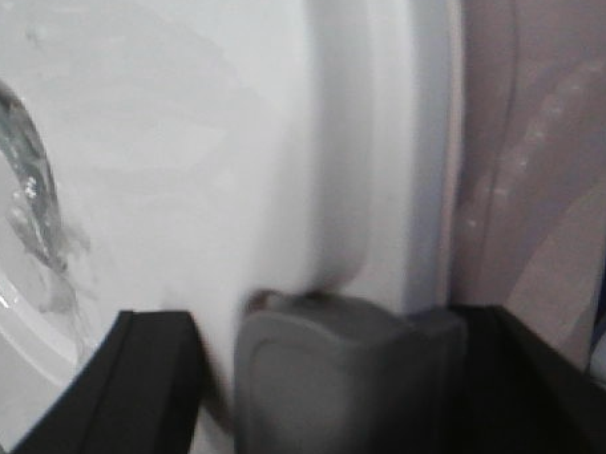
Along the viewing axis, pixel (36, 343) lies beyond pixel (83, 65) by 0.090 m.
The z-distance from the camera to pixel (464, 305) is 0.105 m.
Pixel (299, 195) lies at roughly 0.091 m from the camera.
From where the picture was taken, pixel (388, 109) is about 0.085 m away.
Pixel (492, 175) appears at a camera distance of 0.102 m.
The z-distance from the camera to pixel (340, 308) is 0.092 m.
